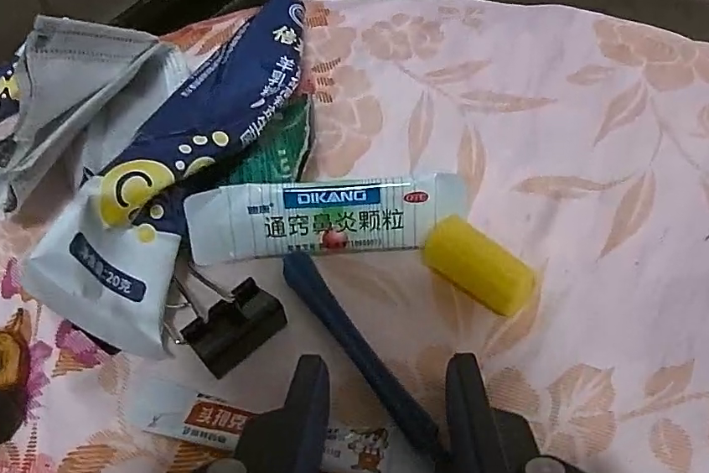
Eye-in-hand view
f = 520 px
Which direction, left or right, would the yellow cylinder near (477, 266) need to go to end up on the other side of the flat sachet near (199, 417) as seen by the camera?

Left

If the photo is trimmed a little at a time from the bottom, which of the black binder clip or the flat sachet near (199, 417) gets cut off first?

The flat sachet

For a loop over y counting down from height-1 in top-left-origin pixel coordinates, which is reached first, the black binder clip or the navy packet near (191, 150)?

The black binder clip

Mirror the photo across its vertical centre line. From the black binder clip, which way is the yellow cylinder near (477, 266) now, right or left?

Left

